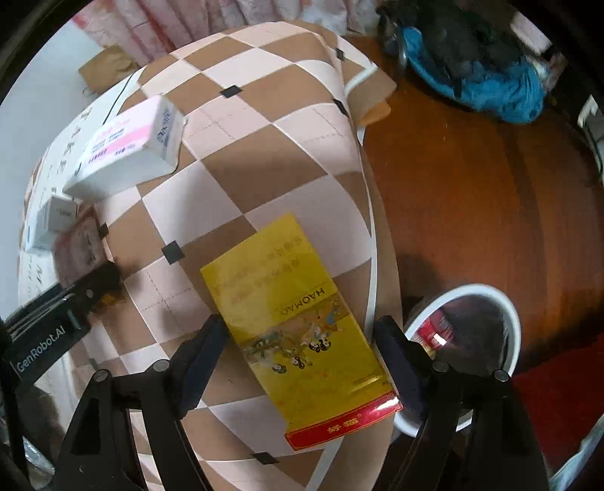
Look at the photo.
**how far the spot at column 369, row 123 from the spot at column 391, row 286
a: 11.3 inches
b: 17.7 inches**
a

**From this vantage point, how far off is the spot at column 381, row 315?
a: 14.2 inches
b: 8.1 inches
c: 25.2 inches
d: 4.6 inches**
d

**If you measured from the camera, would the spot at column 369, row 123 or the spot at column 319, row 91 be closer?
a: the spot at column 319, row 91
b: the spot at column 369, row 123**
a

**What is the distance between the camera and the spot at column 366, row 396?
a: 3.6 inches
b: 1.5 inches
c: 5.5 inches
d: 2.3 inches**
a

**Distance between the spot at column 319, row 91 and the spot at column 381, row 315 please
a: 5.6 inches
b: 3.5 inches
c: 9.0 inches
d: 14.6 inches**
a

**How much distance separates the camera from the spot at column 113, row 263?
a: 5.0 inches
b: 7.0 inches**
a

